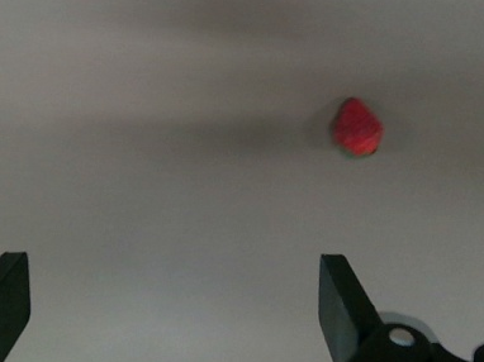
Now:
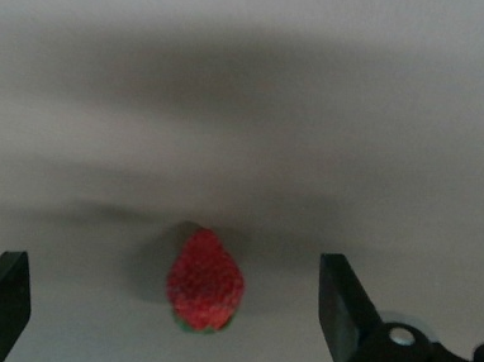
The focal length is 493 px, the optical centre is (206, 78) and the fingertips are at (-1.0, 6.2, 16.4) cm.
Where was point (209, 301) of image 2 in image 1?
[366, 136]
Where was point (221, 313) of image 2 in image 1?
[372, 143]
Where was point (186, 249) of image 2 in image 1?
[344, 111]
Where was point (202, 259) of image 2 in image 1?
[358, 114]
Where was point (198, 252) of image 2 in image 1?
[354, 111]
